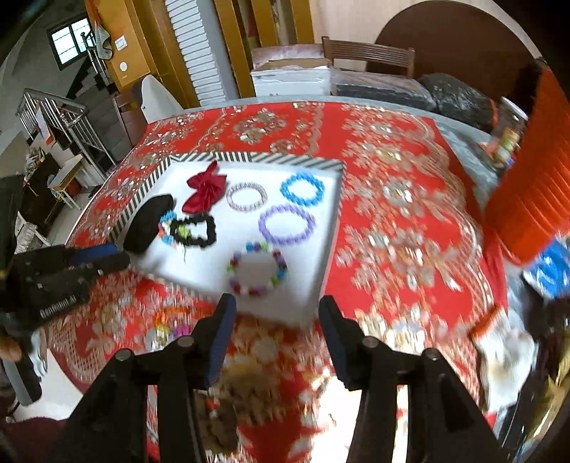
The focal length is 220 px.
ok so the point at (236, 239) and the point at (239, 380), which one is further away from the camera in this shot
point at (236, 239)
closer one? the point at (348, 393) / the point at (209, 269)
point at (348, 393)
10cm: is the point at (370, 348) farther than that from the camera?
no
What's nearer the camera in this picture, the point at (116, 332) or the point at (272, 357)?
point at (272, 357)
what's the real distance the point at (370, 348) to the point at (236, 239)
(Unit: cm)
22.6
